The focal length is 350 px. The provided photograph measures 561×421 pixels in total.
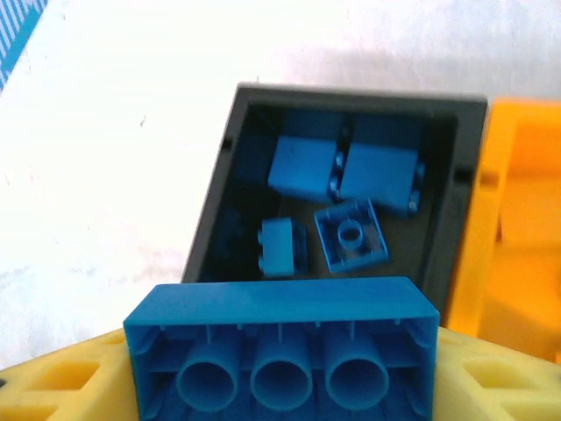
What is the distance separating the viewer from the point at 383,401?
0.071 metres

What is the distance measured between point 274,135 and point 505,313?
0.165 metres

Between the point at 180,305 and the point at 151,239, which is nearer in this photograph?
the point at 180,305

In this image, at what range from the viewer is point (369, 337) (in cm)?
7.0

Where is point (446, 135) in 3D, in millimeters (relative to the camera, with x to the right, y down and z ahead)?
(79, -35, 160)

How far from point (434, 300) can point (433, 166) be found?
92 mm

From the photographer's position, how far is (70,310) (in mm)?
300

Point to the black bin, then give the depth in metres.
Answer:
[359,96], 0.161 metres

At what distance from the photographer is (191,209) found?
10.85 inches

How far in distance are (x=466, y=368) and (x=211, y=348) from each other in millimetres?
50

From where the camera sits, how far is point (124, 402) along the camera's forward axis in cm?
6.8

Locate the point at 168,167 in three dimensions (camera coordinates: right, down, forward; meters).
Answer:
(-0.091, -0.037, 0.292)

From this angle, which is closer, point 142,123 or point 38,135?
point 142,123

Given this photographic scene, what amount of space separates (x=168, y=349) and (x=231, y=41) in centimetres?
28.2

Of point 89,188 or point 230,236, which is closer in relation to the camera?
point 230,236

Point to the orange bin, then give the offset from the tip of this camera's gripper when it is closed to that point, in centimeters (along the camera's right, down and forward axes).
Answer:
(491, 175), offset (8.3, -4.9, 4.2)

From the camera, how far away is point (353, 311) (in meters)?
0.066

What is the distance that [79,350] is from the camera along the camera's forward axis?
0.075 metres

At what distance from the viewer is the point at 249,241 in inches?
8.41
